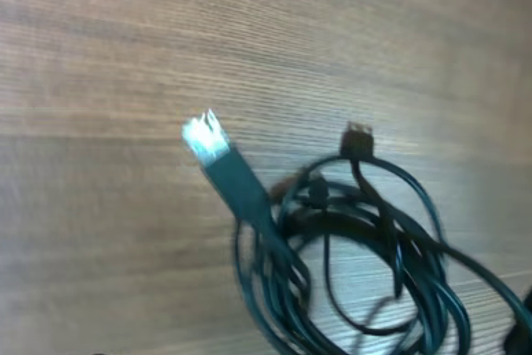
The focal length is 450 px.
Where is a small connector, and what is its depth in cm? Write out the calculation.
Pixel: (206, 139)
Endpoints: (192, 117), (219, 157)
Span in pixels = √((219 - 192)² + (157 - 117)²) = 48 px
Real span ≈ 2.8 cm
Depth = focal length × real span / span in pixels = 450 × 2.8 / 48 = 26.2 cm
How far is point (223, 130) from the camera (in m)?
0.277
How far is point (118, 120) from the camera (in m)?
0.243
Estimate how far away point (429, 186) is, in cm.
38.7
